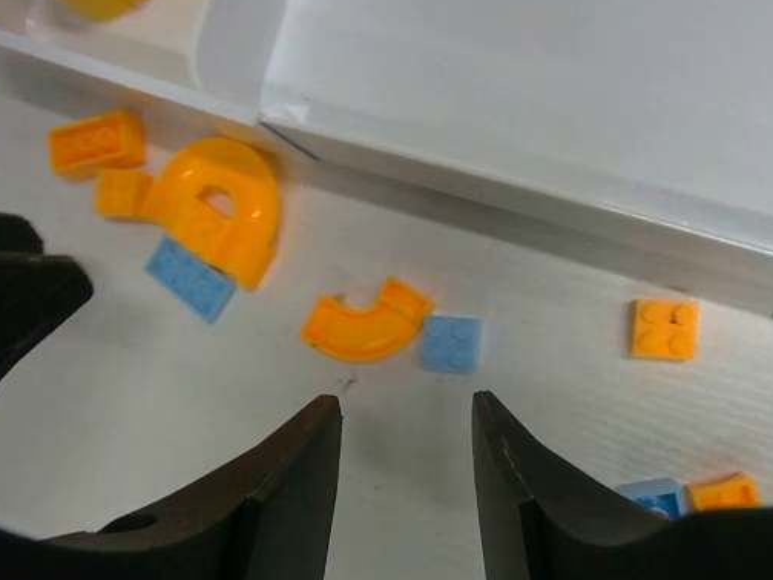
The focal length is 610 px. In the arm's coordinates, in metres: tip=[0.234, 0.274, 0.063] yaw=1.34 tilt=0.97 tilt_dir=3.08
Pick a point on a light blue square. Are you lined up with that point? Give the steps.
Light blue square: at (451, 344)
Going straight down, the gripper lands at: (441, 398)
Gap right in the picture ≈ 0.005 m
Gap up in the picture ≈ 0.015 m
Picture right, in the arm's axes = (cos(yaw), sin(yaw)) = (cos(1.34), sin(1.34)) = (0.229, 0.973)
Picture up, in the arm's axes = (-sin(yaw), cos(yaw)) = (-0.973, 0.229)
Move = gap right × picture right + gap up × picture up = 0.005 × (0.229, 0.973) + 0.015 × (-0.973, 0.229) = (-0.013, 0.008) m
New position = tip + move = (0.234, 0.274) + (-0.013, 0.008) = (0.221, 0.282) m
Length of the move = √((-0.013)² + 0.008²) = 0.015 m
Lined up (within 0.02 m)? 0.015 < 0.02, so yes
